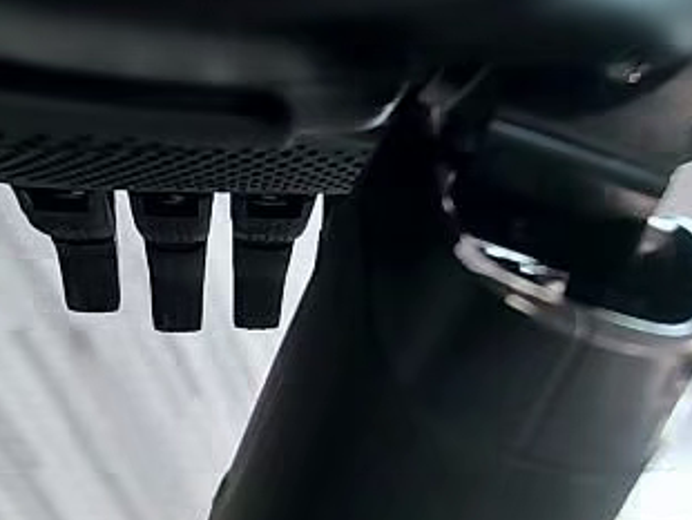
Checking: how far is point x=7, y=427 from my camera right now? Measure in cm. Round it. Number only.
Answer: 79
Point x=619, y=56 — depth? Measure in cm. Round it. Number only.
Answer: 7
Find the depth of point x=313, y=393. Measure in cm. Round it. Number only.
Answer: 7
What's farther from the viewpoint: point x=632, y=302 or point x=161, y=237?
Answer: point x=161, y=237
Point x=405, y=507 — depth? Measure in cm. Round it. Number only.
Answer: 7
